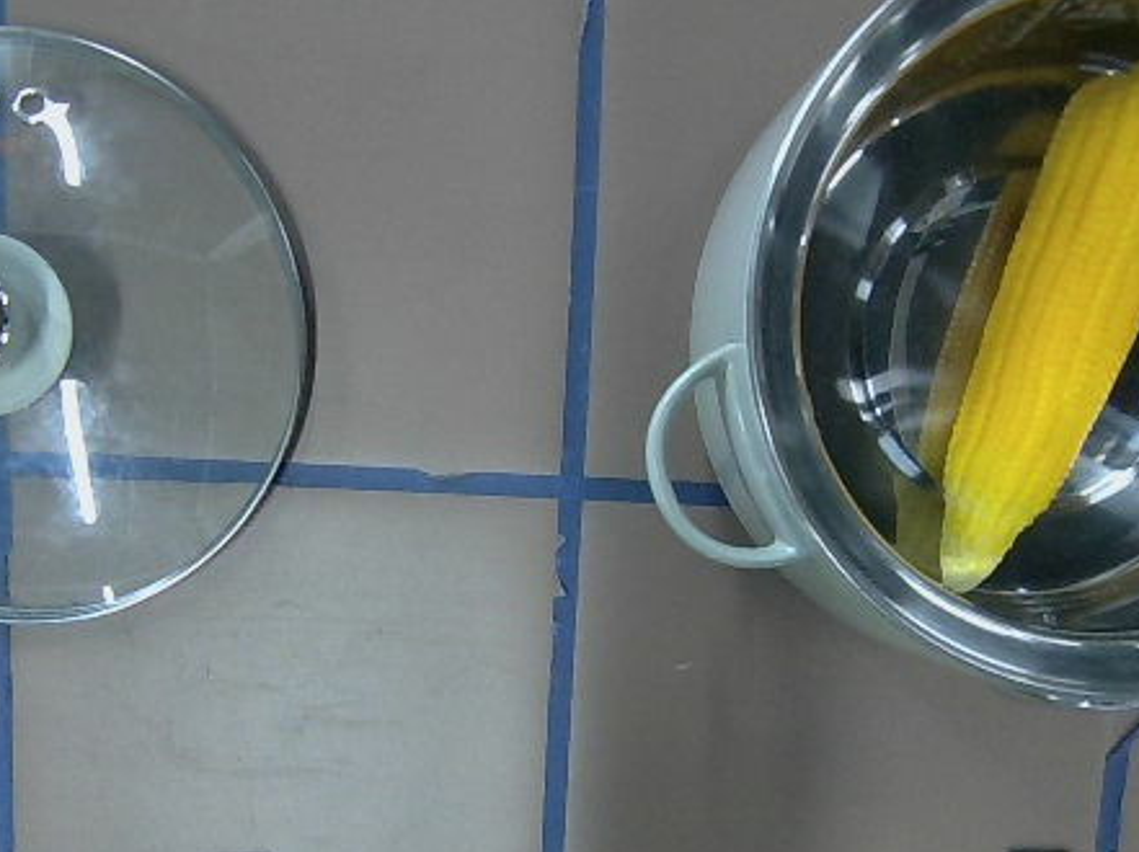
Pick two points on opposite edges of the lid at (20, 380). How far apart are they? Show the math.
Physical size ≈ 23.9 cm
Opposite edges: (20, 29), (20, 620)
Size in pixels = 620 - 29 = 591 px
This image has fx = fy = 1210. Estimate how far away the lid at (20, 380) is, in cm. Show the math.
Distance = focal length * physical size / size in pixels = 1210 * 23.9 / 591 = 48.9 cm
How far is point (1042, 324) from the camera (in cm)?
41.3
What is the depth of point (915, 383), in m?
0.472
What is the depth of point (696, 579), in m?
0.508
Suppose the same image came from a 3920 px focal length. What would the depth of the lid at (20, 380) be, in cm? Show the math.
Distance = focal length * physical size / size in pixels = 3920 * 23.9 / 591 = 158.5 cm
